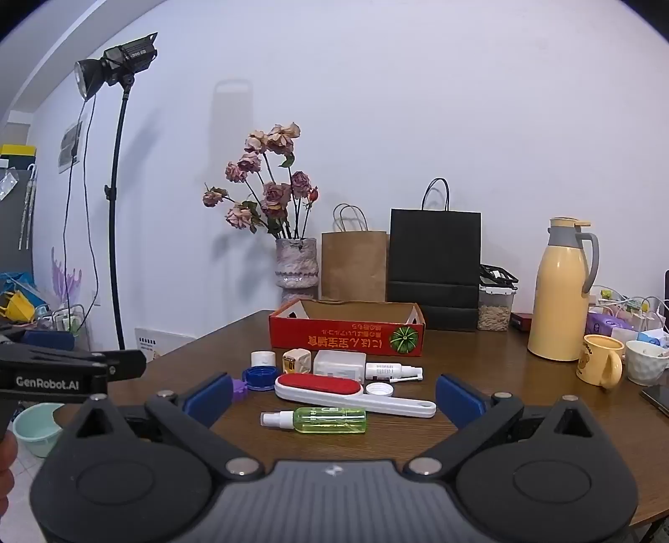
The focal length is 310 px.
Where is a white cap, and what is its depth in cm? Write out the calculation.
Position in the image: (379, 389)
Edges: (365, 387), (393, 390)
Size in pixels = sqrt((393 - 365)^2 + (390 - 387)^2) = 28 px
Actual size ≈ 4.2 cm
Distance = focal length * actual size / size in pixels = 310 * 4.2 / 28 = 46.5 cm
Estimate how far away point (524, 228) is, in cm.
81.0
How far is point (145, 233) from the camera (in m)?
1.191
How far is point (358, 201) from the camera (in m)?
0.932
